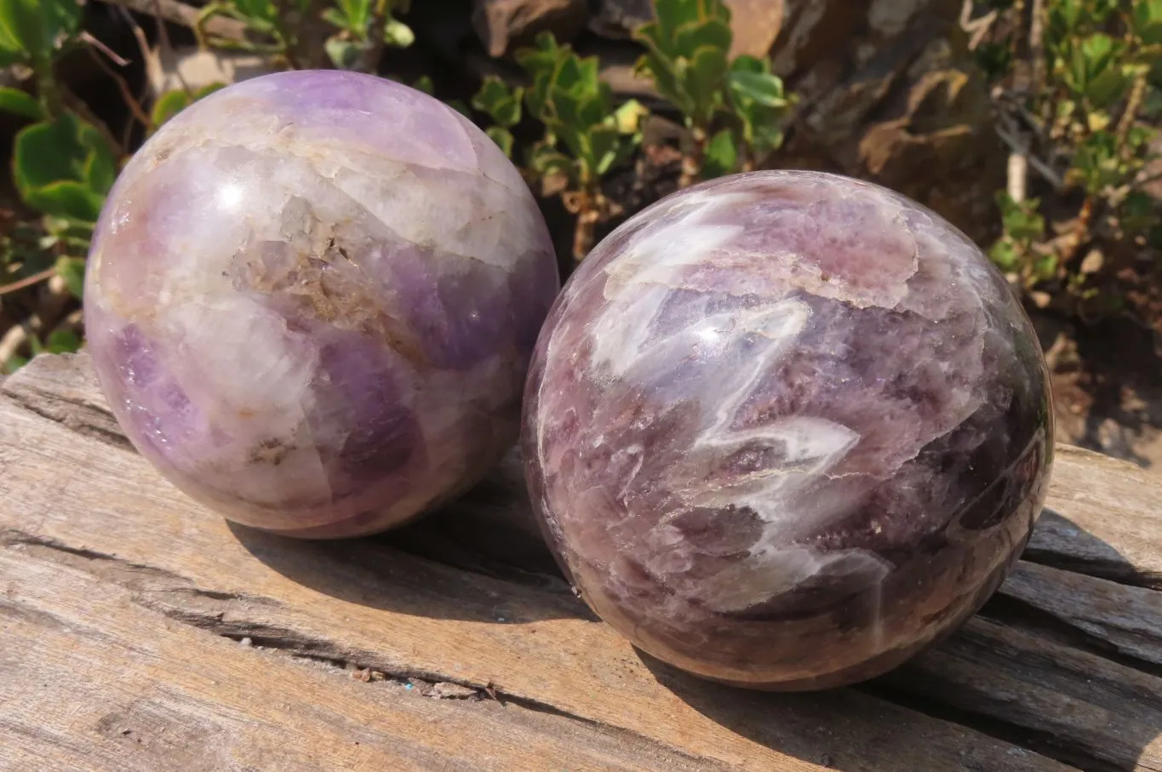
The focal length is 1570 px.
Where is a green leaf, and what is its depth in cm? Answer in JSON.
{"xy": [63, 168], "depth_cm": 41.2}
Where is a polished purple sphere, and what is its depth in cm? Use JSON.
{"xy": [787, 428], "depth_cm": 28.8}
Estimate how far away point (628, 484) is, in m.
0.296
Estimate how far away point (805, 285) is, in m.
0.293
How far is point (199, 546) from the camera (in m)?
0.353
